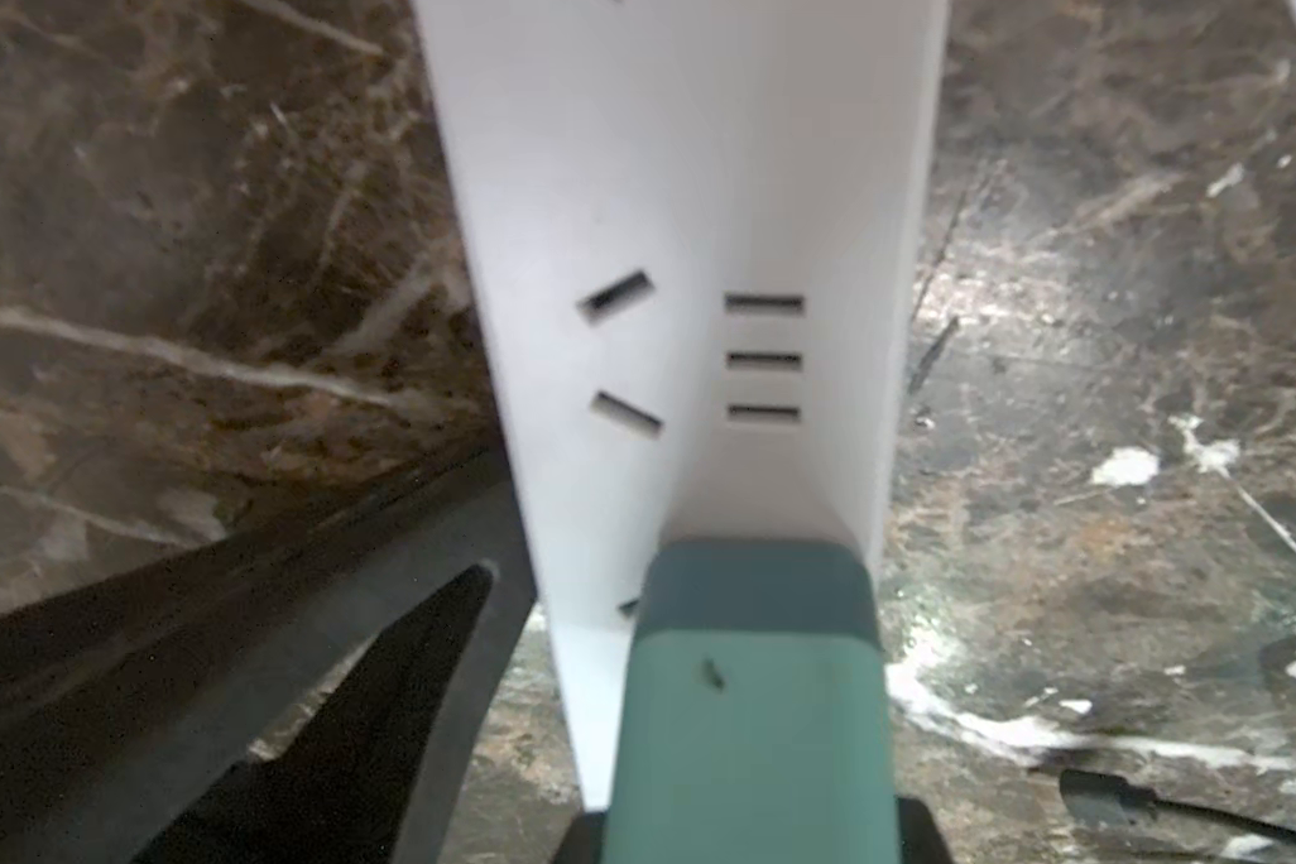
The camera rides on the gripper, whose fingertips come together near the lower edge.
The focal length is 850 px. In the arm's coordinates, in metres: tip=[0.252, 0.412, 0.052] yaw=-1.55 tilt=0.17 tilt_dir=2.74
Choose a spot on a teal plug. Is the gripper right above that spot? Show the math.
Teal plug: at (744, 729)
Going straight down, the gripper lands at: (776, 498)
Offset right in the image ≈ -0.001 m
Offset up in the image ≈ 0.025 m (measured in the arm's xy plane; from this camera angle, the point appears below the landing spot)
Image right, in the arm's axes = (cos(yaw), sin(yaw)) = (cos(-1.55), sin(-1.55)) = (0.021, -1.000)
Image up, in the arm's axes = (-sin(yaw), cos(yaw)) = (1.000, 0.021)
Move = offset right * image right + offset up * image up = -0.001 * (0.021, -1.000) + 0.025 * (1.000, 0.021) = (0.025, 0.002) m
New position = tip + move = (0.252, 0.412) + (0.025, 0.002) = (0.277, 0.414) m
Length of the move = sqrt(0.025^2 + 0.002^2) = 0.025 m
Lined up (within 0.02 m)? 0.025 >= 0.02, so no
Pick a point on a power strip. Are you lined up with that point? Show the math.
Power strip: at (668, 73)
Going straight down, the gripper lands at: (776, 498)
Offset right in the image ≈ -0.008 m
Offset up in the image ≈ 0.075 m
Image right, in the arm's axes = (cos(yaw), sin(yaw)) = (cos(-1.55), sin(-1.55)) = (0.021, -1.000)
Image up, in the arm's axes = (-sin(yaw), cos(yaw)) = (1.000, 0.021)
Move = offset right * image right + offset up * image up = -0.008 * (0.021, -1.000) + 0.075 * (1.000, 0.021) = (0.075, 0.010) m
New position = tip + move = (0.252, 0.412) + (0.075, 0.010) = (0.327, 0.422) m
Length of the move = sqrt(0.075^2 + 0.010^2) = 0.076 m
Lined up (within 0.02 m)? 0.076 >= 0.02, so no
